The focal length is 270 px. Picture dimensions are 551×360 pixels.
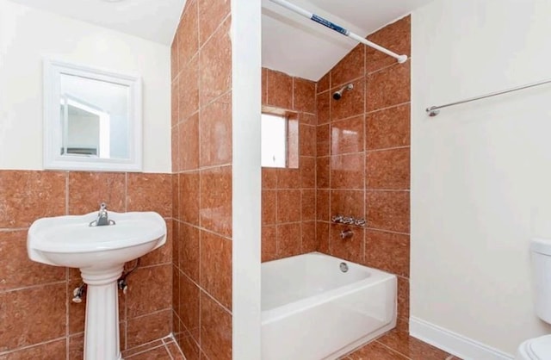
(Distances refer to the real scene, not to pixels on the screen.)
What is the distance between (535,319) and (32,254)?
8.03 feet

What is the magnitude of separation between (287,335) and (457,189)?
131 cm

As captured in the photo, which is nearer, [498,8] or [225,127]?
[225,127]

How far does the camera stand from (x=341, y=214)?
2.36 m

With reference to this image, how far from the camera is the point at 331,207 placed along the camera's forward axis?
2473mm

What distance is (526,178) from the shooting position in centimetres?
138

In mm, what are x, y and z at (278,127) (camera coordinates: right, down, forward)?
(29, -497, 2562)

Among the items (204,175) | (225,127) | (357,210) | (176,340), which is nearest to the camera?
(225,127)

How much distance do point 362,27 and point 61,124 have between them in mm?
2157

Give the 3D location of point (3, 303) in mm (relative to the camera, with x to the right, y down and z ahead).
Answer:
(-1437, 652, 1418)

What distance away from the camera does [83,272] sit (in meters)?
1.37

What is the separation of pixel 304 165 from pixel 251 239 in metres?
1.49

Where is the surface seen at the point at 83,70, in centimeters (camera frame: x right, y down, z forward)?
(-115, -66, 161)

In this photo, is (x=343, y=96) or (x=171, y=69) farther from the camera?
(x=343, y=96)

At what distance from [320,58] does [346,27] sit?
0.32 m

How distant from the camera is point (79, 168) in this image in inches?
62.9

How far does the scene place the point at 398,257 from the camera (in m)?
1.95

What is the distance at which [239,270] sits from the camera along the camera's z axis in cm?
115

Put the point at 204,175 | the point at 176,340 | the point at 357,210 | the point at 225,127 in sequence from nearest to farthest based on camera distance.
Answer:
the point at 225,127 < the point at 204,175 < the point at 176,340 < the point at 357,210

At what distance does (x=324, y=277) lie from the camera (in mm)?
2434

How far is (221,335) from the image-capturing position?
1.24 metres

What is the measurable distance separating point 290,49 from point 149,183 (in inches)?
58.9

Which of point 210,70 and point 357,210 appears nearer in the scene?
point 210,70
